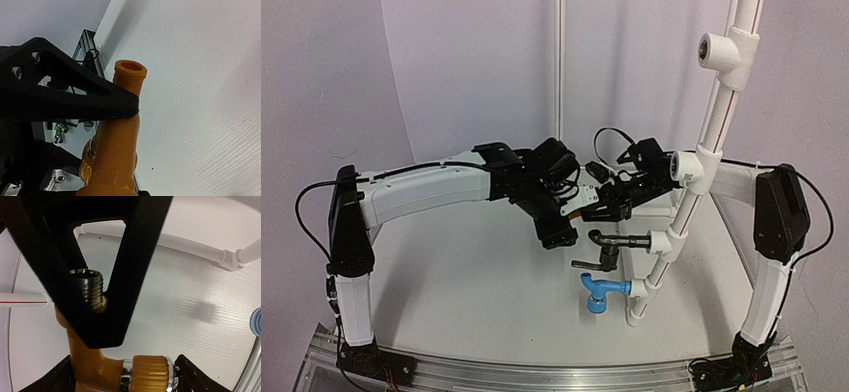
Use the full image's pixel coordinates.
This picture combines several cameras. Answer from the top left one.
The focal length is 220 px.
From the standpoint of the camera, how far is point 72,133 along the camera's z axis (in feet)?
2.45

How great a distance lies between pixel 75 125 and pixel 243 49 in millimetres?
599

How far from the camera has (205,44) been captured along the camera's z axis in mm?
306

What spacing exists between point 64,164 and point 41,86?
99 mm

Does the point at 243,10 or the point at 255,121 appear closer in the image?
the point at 255,121

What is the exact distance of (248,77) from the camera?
24.0cm

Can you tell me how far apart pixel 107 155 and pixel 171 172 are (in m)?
0.27

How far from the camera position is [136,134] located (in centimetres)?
11.1

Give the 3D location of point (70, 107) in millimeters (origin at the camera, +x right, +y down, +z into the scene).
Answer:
(-27, 5, 96)

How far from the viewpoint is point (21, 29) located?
2.071 feet

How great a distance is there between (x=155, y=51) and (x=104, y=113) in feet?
1.08

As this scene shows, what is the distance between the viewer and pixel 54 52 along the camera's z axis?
0.12 metres

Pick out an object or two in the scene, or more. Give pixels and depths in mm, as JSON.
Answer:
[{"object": "brass-gold faucet", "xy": [116, 147], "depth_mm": 99}]

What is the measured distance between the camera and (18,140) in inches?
5.71

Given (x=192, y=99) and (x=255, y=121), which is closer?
(x=255, y=121)

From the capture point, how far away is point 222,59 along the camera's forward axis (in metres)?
0.28

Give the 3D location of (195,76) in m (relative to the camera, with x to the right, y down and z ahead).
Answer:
(0.099, -0.032, 0.319)

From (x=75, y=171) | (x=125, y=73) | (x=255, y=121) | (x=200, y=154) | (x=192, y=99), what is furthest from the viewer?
(x=192, y=99)
